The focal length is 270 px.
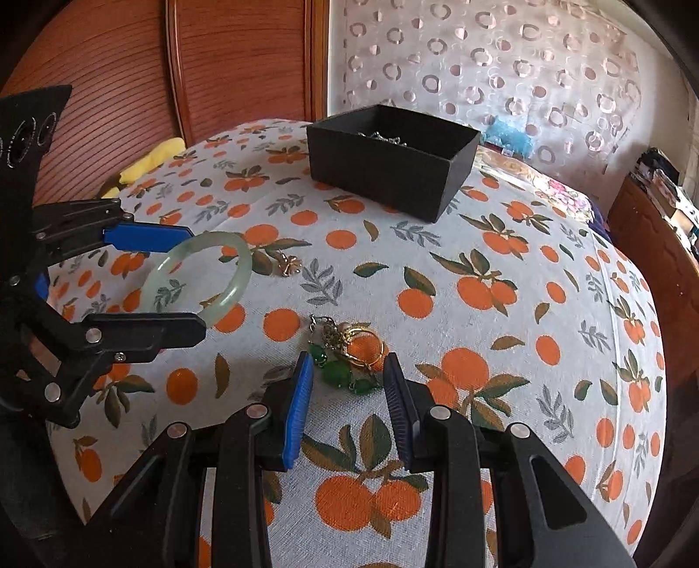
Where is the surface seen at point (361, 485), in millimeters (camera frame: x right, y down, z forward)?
(6, 82, 95)

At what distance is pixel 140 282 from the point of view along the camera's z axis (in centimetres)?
16.3

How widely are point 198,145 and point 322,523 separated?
0.49 metres

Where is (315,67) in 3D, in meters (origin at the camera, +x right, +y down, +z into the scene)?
(-0.164, -1.145, 0.989)

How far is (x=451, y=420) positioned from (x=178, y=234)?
0.557 feet

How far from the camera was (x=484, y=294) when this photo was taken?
15.9 cm

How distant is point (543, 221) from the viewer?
0.719 feet

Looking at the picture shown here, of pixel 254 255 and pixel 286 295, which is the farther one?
pixel 254 255

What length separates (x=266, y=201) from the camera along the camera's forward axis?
0.720ft

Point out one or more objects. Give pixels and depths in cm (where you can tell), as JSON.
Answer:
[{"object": "small gold charm", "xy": [288, 264], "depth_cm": 16.7}, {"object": "wooden headboard", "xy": [240, 66]}, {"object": "yellow cloth", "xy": [149, 162], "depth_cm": 46.7}]

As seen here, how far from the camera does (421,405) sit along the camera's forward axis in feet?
0.27

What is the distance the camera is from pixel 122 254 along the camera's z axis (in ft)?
0.60

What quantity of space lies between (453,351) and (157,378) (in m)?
0.17

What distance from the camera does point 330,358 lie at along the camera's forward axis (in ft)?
0.43

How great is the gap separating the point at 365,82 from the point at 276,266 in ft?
7.42

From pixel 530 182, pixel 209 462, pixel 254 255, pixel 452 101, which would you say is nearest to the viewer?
pixel 209 462

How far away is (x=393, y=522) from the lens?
83 millimetres

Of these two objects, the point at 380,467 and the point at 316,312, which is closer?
the point at 380,467
